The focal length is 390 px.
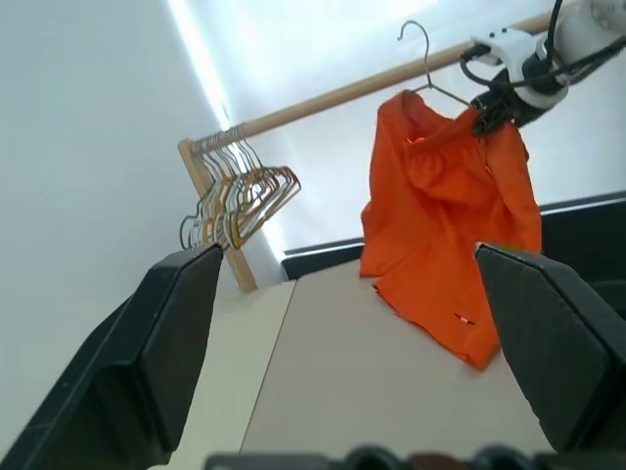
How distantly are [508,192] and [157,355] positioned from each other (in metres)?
0.483

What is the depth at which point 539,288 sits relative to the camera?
0.078m

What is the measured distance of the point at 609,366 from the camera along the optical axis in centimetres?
6.1

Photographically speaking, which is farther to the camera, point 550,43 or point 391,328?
point 391,328

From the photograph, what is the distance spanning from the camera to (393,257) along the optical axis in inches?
25.80

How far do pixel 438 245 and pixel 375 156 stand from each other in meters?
0.174

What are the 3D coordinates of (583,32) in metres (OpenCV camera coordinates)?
(0.251, -0.187, 0.352)

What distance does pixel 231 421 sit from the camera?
482 millimetres

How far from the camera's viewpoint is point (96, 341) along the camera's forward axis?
65 mm

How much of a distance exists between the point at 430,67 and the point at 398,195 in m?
0.203

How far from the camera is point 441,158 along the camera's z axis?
56.1 centimetres

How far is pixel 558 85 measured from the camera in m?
0.390

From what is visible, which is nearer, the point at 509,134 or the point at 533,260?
the point at 533,260

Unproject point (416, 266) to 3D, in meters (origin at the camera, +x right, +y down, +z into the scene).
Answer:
(0.163, 0.051, 0.608)

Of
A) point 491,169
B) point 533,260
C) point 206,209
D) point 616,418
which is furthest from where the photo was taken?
point 206,209

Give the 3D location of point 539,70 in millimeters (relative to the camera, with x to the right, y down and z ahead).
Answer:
(234, -169, 393)

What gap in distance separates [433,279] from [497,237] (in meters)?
0.105

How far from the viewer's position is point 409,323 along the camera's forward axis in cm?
52.1

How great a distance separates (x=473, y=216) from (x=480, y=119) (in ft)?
0.493

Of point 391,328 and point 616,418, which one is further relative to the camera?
point 391,328

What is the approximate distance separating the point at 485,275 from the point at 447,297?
443 mm

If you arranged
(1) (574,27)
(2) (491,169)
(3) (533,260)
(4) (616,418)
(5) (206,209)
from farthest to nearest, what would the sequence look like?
(5) (206,209) > (2) (491,169) > (1) (574,27) > (3) (533,260) > (4) (616,418)

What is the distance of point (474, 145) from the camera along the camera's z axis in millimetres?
518
